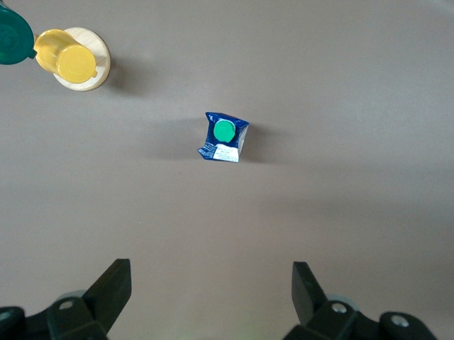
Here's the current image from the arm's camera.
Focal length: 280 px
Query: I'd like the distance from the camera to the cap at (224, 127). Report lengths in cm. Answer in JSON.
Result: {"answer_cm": 41.3}
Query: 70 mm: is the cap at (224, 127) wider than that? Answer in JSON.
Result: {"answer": false}
